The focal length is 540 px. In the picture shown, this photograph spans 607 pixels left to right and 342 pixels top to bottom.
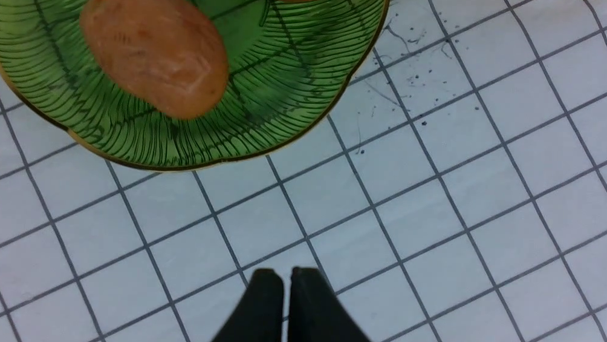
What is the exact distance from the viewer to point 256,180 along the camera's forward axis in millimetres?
355

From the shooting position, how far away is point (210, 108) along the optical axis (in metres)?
0.324

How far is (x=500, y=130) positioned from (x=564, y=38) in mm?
78

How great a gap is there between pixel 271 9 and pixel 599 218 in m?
0.256

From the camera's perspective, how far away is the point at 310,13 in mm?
367

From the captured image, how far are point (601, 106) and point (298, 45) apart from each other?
0.206 metres

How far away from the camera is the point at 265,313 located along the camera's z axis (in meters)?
0.093

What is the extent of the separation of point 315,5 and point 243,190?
133 mm

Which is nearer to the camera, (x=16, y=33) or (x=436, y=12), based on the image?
(x=16, y=33)

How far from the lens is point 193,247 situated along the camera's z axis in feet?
1.140

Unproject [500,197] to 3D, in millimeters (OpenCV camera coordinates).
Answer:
(129, 17, 366)

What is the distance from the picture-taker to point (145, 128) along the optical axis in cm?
34.4

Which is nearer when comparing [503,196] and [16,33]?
[16,33]

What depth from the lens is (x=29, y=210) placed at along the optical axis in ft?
1.121

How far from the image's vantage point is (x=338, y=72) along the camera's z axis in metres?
0.340

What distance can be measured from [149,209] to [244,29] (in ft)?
0.441

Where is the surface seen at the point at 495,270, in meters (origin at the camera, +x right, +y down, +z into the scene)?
(0.124, 0.064, 0.361)

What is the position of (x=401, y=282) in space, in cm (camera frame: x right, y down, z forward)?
(6.3, 7.2, 35.6)

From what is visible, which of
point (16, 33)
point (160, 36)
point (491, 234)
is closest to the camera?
point (160, 36)

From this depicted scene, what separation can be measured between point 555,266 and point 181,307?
0.243 meters

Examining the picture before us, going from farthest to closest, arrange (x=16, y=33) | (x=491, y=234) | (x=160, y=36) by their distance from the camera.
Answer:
(x=491, y=234) > (x=16, y=33) > (x=160, y=36)

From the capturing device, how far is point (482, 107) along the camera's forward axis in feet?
1.220

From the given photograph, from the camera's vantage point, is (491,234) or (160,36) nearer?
(160,36)
